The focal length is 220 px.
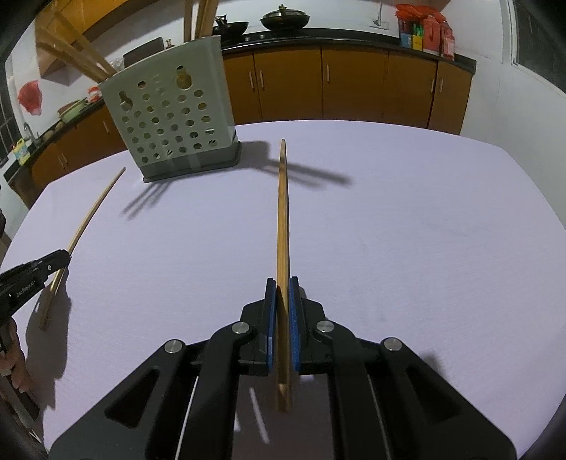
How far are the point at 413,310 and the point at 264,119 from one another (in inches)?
54.32

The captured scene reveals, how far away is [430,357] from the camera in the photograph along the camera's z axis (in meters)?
0.093

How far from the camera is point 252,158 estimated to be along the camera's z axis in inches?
9.59

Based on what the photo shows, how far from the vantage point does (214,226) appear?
177 millimetres

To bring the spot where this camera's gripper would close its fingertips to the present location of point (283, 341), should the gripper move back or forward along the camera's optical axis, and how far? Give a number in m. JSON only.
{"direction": "back", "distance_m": 0.022}

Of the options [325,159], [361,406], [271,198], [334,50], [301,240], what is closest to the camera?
[361,406]

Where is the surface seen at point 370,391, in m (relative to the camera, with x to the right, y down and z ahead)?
(0.025, 0.046, 0.045)

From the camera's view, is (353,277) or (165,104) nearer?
(353,277)

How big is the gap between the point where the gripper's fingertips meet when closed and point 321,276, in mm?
27

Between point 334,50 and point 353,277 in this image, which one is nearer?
point 353,277

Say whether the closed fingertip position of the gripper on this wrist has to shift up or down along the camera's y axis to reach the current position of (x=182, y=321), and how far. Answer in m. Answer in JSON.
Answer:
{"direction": "down", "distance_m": 0.024}

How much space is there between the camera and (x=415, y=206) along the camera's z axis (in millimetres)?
174

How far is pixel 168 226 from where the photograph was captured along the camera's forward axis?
0.183 metres

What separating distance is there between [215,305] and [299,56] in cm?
131.6

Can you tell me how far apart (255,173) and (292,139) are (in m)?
0.083

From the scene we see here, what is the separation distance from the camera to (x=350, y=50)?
89.2 centimetres

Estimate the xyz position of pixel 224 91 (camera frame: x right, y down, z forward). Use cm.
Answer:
(-6.1, -14.4, 18.9)

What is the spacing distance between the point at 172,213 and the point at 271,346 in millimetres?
172

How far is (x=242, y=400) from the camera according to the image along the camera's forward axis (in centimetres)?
9.1

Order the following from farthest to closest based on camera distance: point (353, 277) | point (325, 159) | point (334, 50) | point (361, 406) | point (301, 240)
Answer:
point (334, 50) → point (325, 159) → point (301, 240) → point (353, 277) → point (361, 406)

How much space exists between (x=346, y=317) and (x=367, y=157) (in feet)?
0.605

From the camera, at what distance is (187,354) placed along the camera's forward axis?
63 mm

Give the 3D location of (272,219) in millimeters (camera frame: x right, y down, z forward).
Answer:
(-9, -8, 177)

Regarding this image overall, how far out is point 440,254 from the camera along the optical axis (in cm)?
13.8

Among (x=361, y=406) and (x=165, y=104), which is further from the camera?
(x=165, y=104)

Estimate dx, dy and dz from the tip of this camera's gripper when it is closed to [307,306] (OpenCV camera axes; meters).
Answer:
(0.010, -0.002, -0.035)

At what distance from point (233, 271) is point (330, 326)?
88 millimetres
